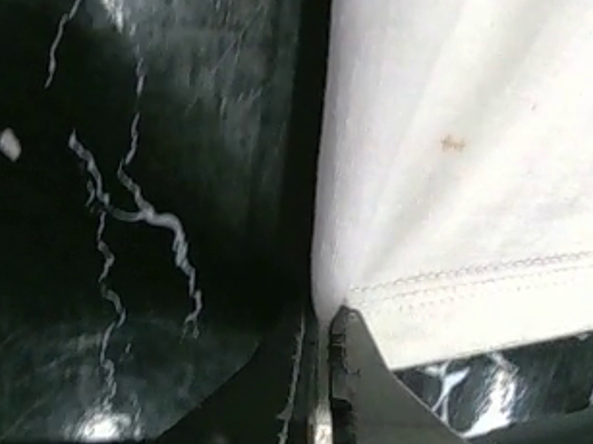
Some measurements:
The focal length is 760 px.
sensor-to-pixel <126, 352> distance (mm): 140
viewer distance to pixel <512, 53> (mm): 139
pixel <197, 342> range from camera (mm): 145
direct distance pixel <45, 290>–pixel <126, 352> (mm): 20
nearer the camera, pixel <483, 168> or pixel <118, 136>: pixel <118, 136>
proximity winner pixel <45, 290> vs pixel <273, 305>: pixel <45, 290>
